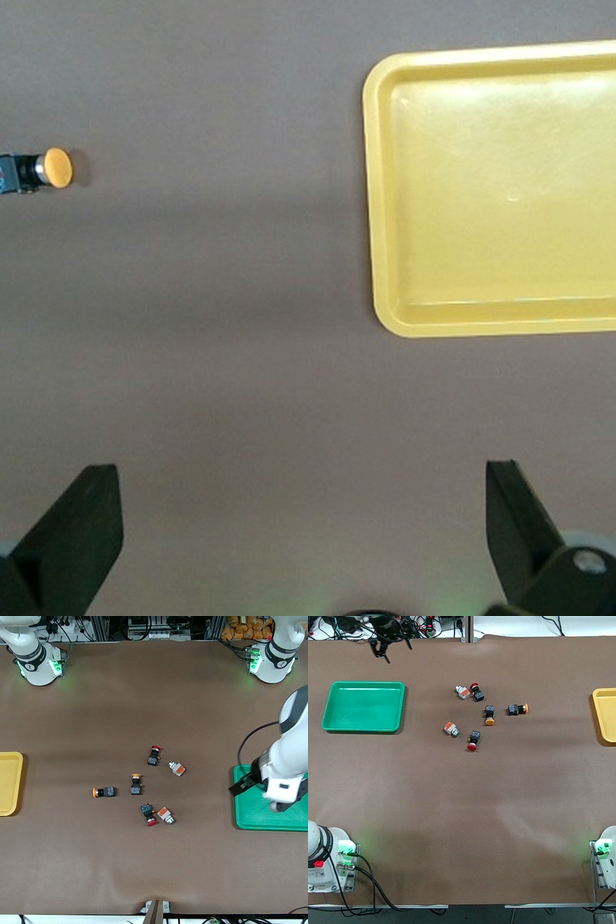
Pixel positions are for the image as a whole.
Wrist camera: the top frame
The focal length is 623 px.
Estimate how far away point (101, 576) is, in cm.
13.5
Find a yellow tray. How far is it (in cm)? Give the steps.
Position in the image: (551, 183)
Edge pixels: (554, 46), (567, 333)
Size in pixels = sqrt((567 - 554)^2 + (333 - 46)^2) = 287 px
Real size: about 26.3 cm
Distance from the camera = focal length * real size / size in pixels = 623 * 26.3 / 287 = 57.1 cm
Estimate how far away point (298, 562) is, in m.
0.695
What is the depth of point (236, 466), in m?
0.674
